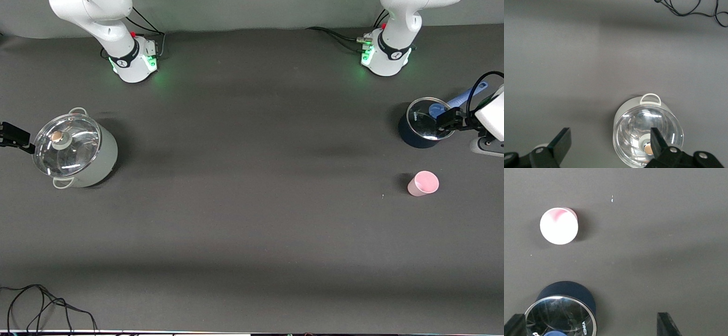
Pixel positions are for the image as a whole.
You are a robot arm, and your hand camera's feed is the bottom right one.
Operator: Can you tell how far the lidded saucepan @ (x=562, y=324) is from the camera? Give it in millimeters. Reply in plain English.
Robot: The estimated depth of the lidded saucepan @ (x=562, y=324) from the camera is 532mm.
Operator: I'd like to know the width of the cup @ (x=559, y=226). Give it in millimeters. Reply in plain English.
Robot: The real-world width of the cup @ (x=559, y=226) is close to 79mm.
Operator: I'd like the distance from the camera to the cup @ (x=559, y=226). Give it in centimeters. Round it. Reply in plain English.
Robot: The range from the camera to the cup @ (x=559, y=226) is 47cm.
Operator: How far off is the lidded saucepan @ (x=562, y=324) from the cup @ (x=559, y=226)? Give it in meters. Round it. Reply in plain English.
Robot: The distance separating the cup @ (x=559, y=226) and the lidded saucepan @ (x=562, y=324) is roughly 0.24m.
